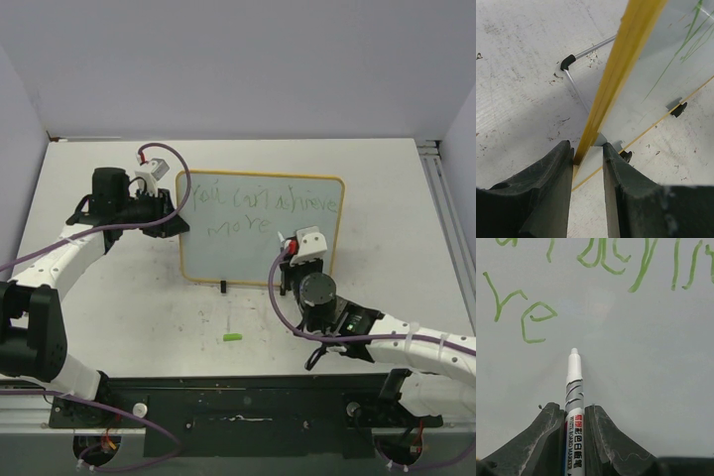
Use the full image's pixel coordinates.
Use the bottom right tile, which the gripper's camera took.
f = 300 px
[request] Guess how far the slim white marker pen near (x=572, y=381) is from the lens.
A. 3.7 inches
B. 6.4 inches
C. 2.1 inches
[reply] B
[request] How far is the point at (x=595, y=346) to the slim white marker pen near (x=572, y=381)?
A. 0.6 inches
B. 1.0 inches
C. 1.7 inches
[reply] C
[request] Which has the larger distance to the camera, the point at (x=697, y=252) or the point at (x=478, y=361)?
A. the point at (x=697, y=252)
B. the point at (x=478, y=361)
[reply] B
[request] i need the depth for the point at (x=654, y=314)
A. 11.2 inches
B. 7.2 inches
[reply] B
